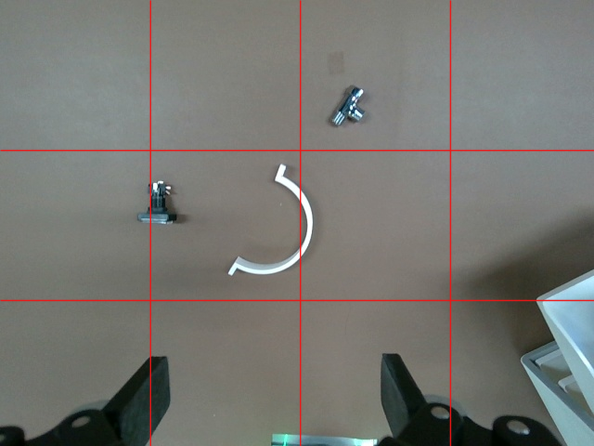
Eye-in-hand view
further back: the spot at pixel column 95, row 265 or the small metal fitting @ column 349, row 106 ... the spot at pixel column 95, row 265
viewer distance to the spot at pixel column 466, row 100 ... 52 centimetres
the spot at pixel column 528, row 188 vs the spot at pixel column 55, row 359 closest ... the spot at pixel column 528, row 188
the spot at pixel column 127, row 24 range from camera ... 53 centimetres
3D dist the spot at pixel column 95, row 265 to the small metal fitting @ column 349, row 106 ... 49 centimetres
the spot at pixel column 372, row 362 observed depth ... 62 centimetres
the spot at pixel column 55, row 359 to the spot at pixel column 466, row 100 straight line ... 82 centimetres
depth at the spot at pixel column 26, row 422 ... 68 centimetres
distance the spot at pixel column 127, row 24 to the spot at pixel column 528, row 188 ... 65 centimetres
